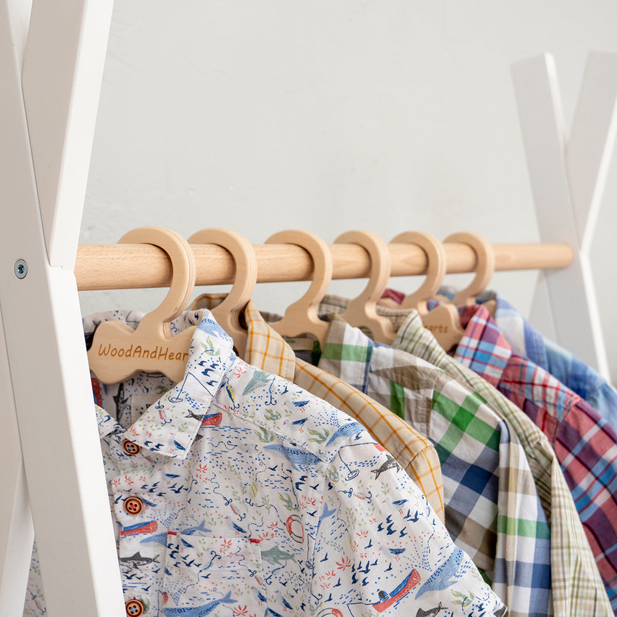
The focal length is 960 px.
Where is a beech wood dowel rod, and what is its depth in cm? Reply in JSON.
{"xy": [289, 261], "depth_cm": 84.7}
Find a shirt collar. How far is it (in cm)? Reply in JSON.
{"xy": [185, 395], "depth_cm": 72.6}
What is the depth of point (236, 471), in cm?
75.1
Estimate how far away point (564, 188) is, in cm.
114.0
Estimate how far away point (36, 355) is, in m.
0.65
